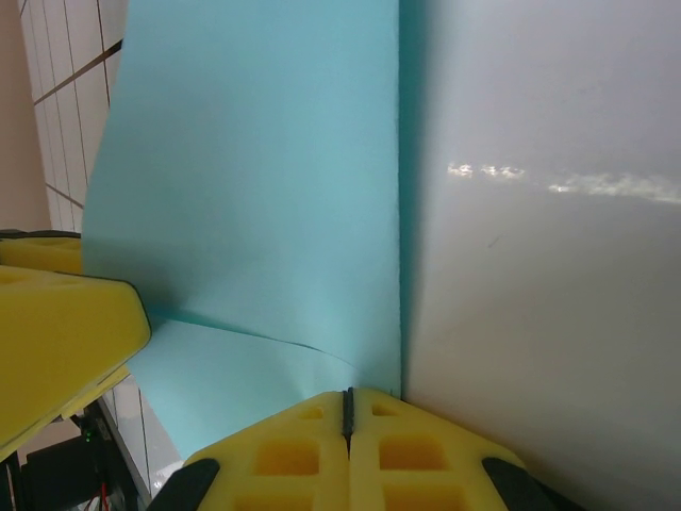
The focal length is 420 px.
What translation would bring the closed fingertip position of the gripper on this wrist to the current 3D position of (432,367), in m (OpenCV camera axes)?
(0.015, -0.014, -0.013)

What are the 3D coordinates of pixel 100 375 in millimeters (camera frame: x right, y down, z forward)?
(-53, 26, 93)

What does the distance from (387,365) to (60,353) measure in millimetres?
69

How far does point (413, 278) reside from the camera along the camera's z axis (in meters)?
0.08

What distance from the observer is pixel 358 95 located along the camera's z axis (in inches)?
3.18

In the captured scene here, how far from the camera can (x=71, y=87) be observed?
0.32 meters

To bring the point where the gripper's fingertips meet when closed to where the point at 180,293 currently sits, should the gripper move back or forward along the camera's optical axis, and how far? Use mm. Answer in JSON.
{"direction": "forward", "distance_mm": 39}

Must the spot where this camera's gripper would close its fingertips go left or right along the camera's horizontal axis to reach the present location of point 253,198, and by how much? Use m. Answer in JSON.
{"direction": "left", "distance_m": 0.025}

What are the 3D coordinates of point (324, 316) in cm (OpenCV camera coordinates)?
(-0.4, 1.3, 9.9)

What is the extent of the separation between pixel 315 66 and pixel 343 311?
53 millimetres

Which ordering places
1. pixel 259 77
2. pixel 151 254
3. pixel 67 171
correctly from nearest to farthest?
pixel 259 77, pixel 151 254, pixel 67 171

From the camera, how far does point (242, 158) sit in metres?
0.11

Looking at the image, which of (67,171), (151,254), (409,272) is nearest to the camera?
(409,272)

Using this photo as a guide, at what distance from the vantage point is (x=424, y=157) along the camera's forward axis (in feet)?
0.24

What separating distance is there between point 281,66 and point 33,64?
0.55 m

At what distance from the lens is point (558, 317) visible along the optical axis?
0.197 ft

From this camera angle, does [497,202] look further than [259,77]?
No

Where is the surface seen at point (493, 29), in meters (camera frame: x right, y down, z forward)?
(0.023, -0.034, 0.061)

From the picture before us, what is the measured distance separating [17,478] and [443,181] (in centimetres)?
48.2

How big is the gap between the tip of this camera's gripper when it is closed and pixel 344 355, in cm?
1.3

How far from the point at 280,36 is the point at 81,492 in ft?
1.52

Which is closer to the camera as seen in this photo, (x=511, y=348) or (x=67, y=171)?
(x=511, y=348)

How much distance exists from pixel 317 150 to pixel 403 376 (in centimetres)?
5.1

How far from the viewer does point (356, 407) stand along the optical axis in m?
0.08

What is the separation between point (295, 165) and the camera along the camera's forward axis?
9.7 centimetres

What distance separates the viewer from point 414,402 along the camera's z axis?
0.278ft
